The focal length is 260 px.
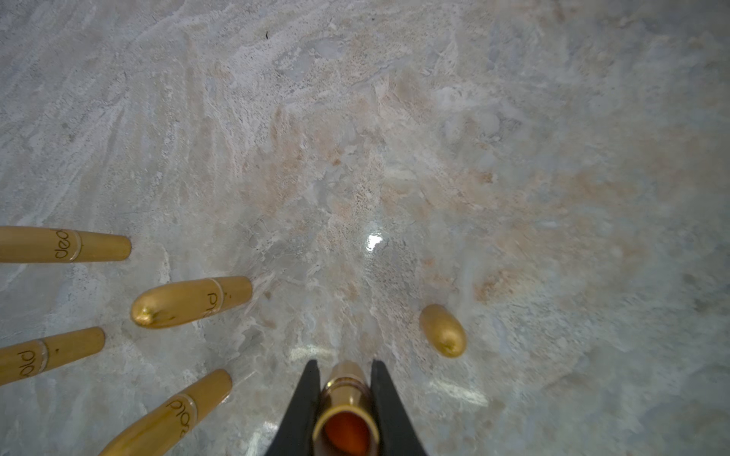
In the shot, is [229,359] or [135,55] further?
[135,55]

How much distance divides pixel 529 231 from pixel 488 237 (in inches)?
0.92

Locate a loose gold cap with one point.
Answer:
[443, 330]

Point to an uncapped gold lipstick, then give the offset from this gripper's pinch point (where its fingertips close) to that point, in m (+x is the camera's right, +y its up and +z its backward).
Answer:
[345, 398], offset (-0.001, 0.007, 0.026)

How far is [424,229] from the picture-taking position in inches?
6.30

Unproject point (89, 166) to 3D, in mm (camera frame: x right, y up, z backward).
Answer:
(-208, 46, -205)

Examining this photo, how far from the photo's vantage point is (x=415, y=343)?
0.15m

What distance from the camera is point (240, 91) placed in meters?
0.19

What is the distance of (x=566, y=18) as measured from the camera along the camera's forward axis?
0.525 ft

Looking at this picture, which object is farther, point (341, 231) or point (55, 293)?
point (55, 293)

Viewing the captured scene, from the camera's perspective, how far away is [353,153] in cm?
17.3

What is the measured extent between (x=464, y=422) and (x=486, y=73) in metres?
0.20

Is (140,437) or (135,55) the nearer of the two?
(140,437)

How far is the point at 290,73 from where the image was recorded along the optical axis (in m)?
0.19

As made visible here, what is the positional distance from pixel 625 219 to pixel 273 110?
22.7 centimetres

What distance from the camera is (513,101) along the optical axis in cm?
16.0

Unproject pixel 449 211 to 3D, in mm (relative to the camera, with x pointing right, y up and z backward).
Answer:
(62, 10, -159)

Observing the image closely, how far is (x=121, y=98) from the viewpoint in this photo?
0.21 m

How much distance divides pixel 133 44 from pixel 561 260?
1.133 ft
